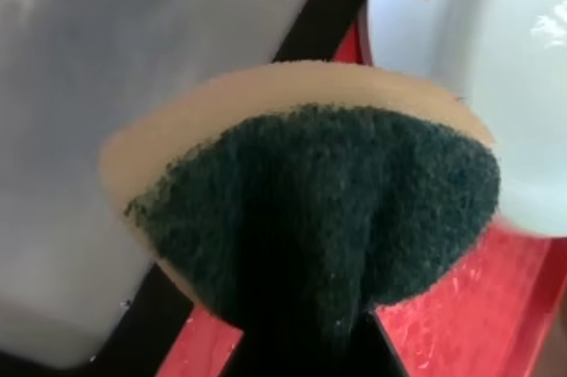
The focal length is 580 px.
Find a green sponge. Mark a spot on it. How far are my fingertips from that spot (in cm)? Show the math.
Where the fingertips would meet: pixel (313, 325), depth ≈ 9.5 cm
Green sponge: pixel (310, 218), depth ≈ 7.4 cm
Ahead = object depth - fingertip depth = 7.4 - 9.5 = -2.1 cm
Right of the fingertips ≈ 0.0 cm
Down from the fingertips ≈ -2.1 cm
Distance = sqrt(ahead^2 + right^2 + down^2) = sqrt((-2.1)^2 + 0.0^2 + (-2.1)^2) = 3.0 cm
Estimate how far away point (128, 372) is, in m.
0.24
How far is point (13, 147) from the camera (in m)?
0.23
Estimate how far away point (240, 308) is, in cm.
7.9
